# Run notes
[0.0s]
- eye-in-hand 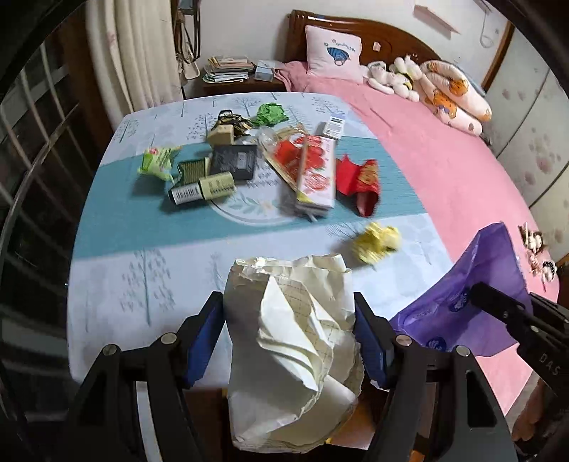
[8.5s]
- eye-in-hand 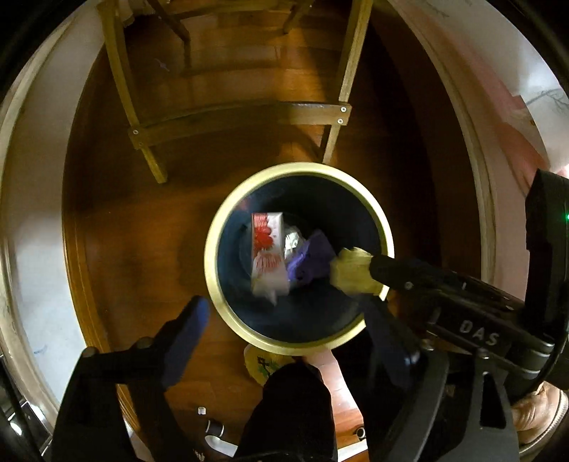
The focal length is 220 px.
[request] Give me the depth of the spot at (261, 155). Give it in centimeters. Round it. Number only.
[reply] 45
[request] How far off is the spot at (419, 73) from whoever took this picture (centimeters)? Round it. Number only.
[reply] 38
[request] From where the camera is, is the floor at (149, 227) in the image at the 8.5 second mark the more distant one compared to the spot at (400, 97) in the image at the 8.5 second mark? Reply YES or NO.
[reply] NO.
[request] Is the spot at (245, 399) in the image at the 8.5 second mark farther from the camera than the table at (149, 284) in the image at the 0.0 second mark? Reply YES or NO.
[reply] YES.
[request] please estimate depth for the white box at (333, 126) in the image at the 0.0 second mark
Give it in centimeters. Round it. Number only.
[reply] 45
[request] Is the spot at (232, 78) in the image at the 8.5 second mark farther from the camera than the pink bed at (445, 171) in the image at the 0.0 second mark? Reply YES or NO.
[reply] NO.
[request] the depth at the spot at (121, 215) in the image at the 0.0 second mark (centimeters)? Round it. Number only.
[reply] 28
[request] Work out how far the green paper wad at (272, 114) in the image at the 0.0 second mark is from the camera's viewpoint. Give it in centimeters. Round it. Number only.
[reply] 40
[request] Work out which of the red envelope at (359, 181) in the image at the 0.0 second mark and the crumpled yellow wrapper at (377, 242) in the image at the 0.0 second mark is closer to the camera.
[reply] crumpled yellow wrapper
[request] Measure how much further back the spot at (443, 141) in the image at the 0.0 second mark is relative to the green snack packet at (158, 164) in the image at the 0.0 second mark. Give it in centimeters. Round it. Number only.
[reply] 61
